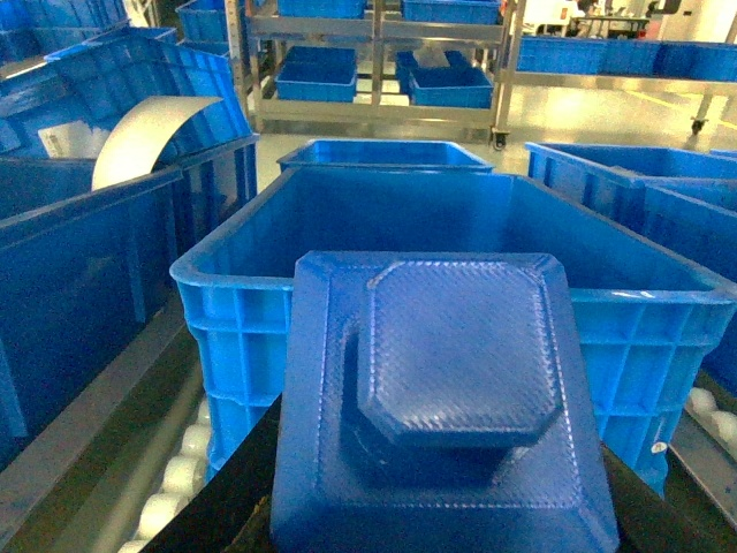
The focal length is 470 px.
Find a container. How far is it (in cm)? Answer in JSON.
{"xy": [441, 150], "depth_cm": 103.5}
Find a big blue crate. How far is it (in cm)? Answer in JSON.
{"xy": [653, 311], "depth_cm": 24.9}
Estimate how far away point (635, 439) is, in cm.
28.7
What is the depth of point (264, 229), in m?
0.42
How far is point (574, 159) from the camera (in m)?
0.80
